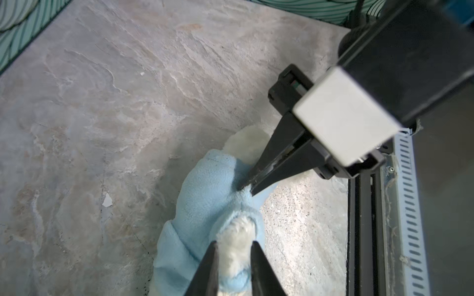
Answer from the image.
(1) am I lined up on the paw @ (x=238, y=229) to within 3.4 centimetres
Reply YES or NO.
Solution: YES
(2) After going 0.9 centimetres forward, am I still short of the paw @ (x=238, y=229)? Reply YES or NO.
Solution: YES
